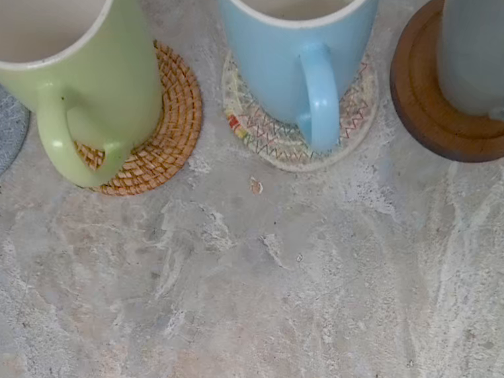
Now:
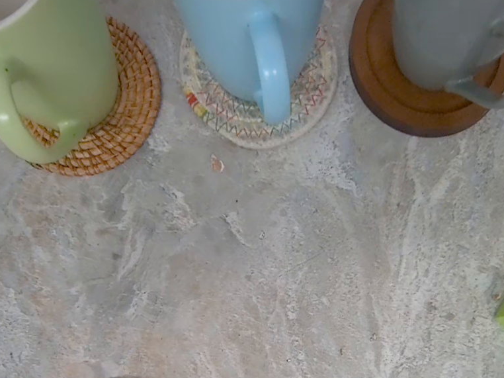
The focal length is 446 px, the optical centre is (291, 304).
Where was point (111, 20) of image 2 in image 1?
[156, 43]
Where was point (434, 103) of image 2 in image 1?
[476, 129]
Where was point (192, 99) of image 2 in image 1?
[233, 121]
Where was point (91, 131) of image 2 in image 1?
[134, 152]
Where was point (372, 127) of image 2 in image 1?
[412, 151]
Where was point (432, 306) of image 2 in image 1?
[471, 333]
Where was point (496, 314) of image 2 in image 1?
out of view
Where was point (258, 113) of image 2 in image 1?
[299, 137]
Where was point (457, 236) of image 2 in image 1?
[497, 263]
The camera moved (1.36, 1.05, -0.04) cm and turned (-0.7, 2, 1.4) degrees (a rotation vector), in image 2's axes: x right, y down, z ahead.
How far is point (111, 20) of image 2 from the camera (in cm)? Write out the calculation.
In image 1: (156, 43)
Lens distortion: small, but non-square pixels can throw off triangulation
Depth ≈ 30.1 cm
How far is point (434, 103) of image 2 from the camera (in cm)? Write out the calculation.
In image 1: (476, 129)
Lens distortion: small, but non-square pixels can throw off triangulation
Depth ≈ 29.3 cm
